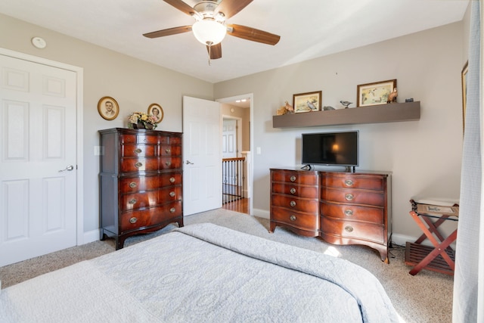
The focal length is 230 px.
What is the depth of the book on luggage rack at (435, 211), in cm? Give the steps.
Edges: (416, 208), (458, 212)
Actual size ≈ 38.7 cm
Size in pixels = sqrt((458 - 416)^2 + (212 - 208)^2) = 42 px
Depth = focal length * actual size / size in pixels = 230 * 38.7 / 42 = 211.9 cm
